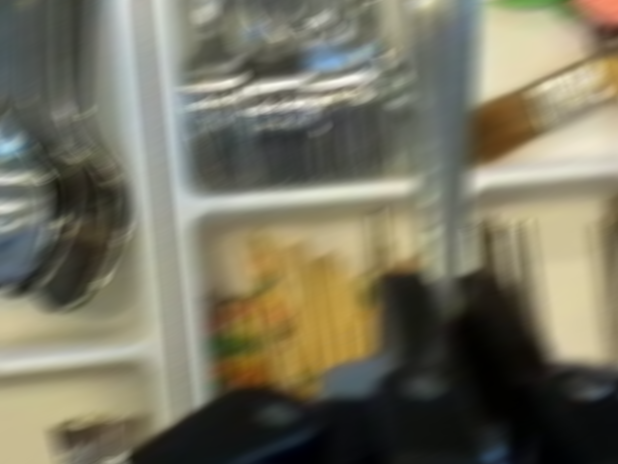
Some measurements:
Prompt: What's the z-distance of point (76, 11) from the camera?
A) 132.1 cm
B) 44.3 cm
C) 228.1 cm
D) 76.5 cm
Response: B) 44.3 cm

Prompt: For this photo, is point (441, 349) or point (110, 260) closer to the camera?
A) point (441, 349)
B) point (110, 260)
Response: A) point (441, 349)

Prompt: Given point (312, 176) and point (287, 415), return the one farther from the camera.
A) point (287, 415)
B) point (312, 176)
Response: B) point (312, 176)

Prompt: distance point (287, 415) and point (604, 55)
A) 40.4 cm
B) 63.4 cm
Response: A) 40.4 cm

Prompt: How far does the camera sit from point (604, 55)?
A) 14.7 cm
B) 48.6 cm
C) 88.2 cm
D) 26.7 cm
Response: B) 48.6 cm

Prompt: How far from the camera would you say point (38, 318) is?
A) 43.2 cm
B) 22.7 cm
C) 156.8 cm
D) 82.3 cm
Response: A) 43.2 cm

